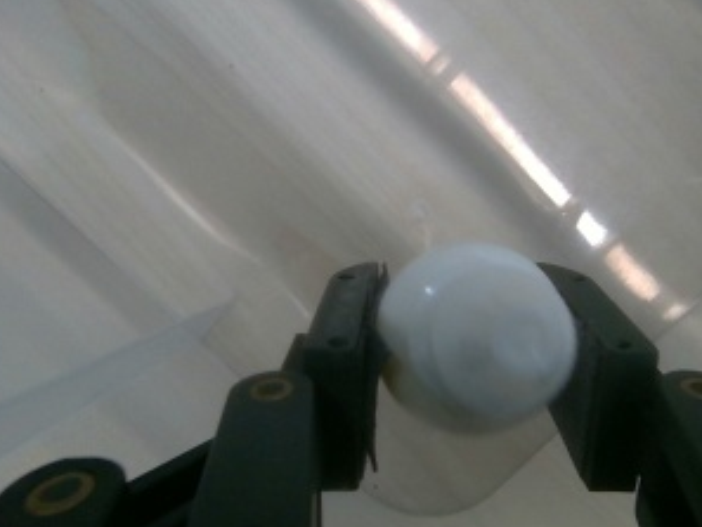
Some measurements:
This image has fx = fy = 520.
the spot at [384, 180] farther than the white ball at [471, 329] by - 0.070 metres.
the spot at [341, 64] farther than the spot at [587, 336] by - 0.063 metres.
the spot at [204, 48] farther than the spot at [386, 362] by - 0.060 metres.
the spot at [216, 313] z-depth - 0.152 metres.
the spot at [686, 67] distance to camera - 0.128 metres.
the white ball at [471, 329]–the spot at [216, 313] distance - 0.098 metres.
point-to-point distance the spot at [204, 48]–the spot at [587, 336] - 0.122 metres.
